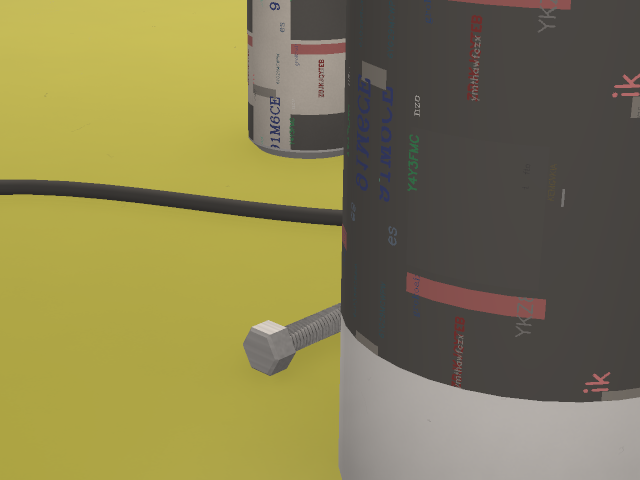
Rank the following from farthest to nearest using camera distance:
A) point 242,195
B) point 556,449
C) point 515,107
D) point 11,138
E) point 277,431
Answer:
point 11,138
point 242,195
point 277,431
point 556,449
point 515,107

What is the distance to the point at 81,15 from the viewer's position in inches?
33.14

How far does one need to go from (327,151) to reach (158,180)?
0.075 metres

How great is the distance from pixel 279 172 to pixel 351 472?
24.7 centimetres

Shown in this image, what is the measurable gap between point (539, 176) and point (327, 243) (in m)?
0.212

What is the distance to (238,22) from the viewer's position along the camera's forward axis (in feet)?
2.702

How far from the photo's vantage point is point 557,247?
22.4cm

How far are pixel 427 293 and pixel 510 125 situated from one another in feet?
0.128

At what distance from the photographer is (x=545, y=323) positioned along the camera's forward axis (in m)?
0.230

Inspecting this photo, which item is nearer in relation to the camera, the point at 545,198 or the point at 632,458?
the point at 545,198

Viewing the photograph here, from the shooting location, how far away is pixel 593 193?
220mm

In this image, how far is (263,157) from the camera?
1.727 feet

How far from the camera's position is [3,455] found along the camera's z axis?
291 millimetres

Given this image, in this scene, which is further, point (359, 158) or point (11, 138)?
point (11, 138)

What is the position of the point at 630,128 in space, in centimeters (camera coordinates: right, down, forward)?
(5.5, -2.0, 21.7)

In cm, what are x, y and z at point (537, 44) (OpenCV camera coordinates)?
(3.8, -3.4, 21.2)

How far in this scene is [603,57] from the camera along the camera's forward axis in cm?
21.2
